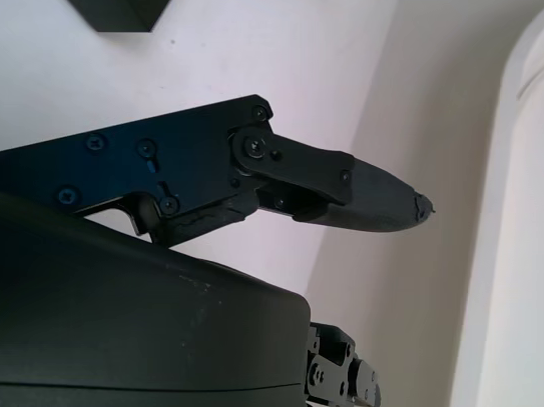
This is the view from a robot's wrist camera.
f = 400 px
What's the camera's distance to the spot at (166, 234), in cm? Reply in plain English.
Along the camera's viewing axis, the spot at (166, 234) is 8.2 cm out.

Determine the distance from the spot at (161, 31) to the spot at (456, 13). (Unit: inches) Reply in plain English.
The Euclidean distance from the spot at (161, 31) to the spot at (456, 13) measures 38.3 in.

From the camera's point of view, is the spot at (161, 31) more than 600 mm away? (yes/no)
no

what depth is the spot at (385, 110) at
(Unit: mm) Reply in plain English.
The estimated depth of the spot at (385, 110) from the camera is 937 mm.

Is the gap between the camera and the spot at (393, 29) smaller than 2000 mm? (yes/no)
yes

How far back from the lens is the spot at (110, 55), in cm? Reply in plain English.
The spot at (110, 55) appears at a camera distance of 24.2 cm.

